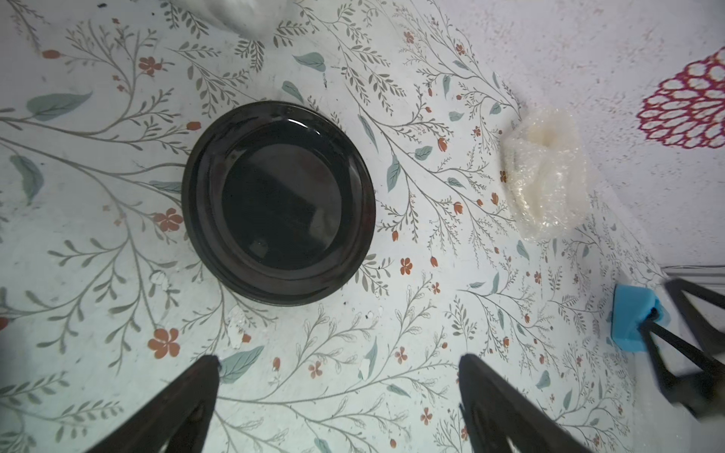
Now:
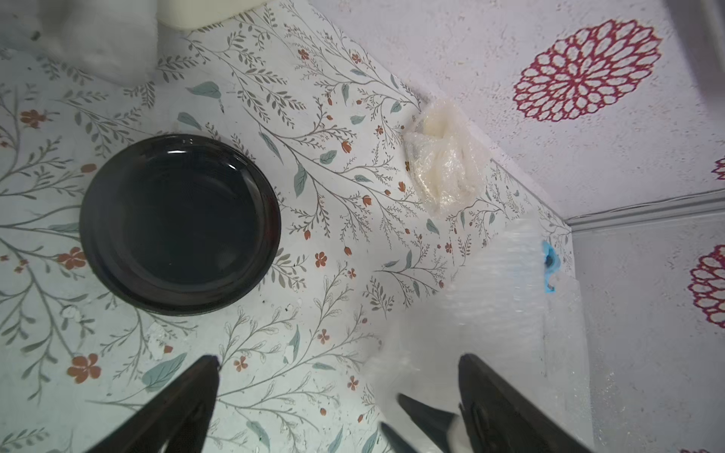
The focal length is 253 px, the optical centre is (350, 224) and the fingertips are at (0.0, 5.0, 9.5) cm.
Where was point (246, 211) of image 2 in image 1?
[343, 197]
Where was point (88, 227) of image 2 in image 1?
[190, 187]
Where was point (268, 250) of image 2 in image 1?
[360, 245]
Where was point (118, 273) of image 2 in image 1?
[212, 243]
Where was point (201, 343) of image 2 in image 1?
[279, 338]
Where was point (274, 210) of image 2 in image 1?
[371, 202]
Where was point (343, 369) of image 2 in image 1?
[418, 398]
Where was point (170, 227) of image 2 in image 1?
[266, 202]
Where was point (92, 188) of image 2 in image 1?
[198, 146]
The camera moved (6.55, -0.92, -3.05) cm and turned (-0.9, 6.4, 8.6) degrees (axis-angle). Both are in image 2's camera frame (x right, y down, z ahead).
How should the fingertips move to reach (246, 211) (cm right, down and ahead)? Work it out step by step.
In image 1: (343, 197)
Lens distortion: small
With the camera's turn undone = (343, 197) rotated by (0.9, -6.4, -8.6) degrees = (310, 196)
Disparity in x = 310 − 246 = 64 px
Pixels from centre = 310 − 350 = -40 px
Depth = (focal length × move right − pixels from centre × move ahead) ÷ disparity = (253 × 6.55 − (-40) × (-3.05)) ÷ 64 = (1657.15 − 122) ÷ 64 = 1535.15 ÷ 64 = 24.0 cm
Right of the camera = (x − centre x) × depth ÷ focal length = (246 − 350) × 24.0 ÷ 253 = -9.9 cm
Down from the camera = (y − centre y) × depth ÷ focal length = (211 − 224) × 24.0 ÷ 253 = -1.2 cm
From the fingertips = (right, down, depth) − fingertips = (-9.9, -1.2, 24.0) − (0.0, 5.0, 9.5) = (-9.9, -6.2, 14.5) cm
If I closed now, would that point be between the fingertips? no
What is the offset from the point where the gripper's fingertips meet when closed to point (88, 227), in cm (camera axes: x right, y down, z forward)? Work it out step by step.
In image 1: (190, 187)
Lens distortion: small
With the camera's turn undone = (190, 187) rotated by (0.9, -6.4, -8.6) degrees = (142, 208)
Disparity in x = 142 − 88 = 54 px
Pixels from centre = 142 − 350 = -208 px
Depth = (focal length × move right − pixels from centre × move ahead) ÷ disparity = (253 × 6.55 − (-208) × (-3.05)) ÷ 54 = (1657.15 − 634.4) ÷ 54 = 1022.75 ÷ 54 = 18.9 cm
Right of the camera = (x − centre x) × depth ÷ focal length = (88 − 350) × 18.9 ÷ 253 = -19.6 cm
Down from the camera = (y − centre y) × depth ÷ focal length = (227 − 224) × 18.9 ÷ 253 = 0.2 cm
From the fingertips = (right, down, depth) − fingertips = (-19.6, 0.2, 18.9) − (0.0, 5.0, 9.5) = (-19.6, -4.8, 9.4) cm
If I closed now, would that point be between the fingertips? no
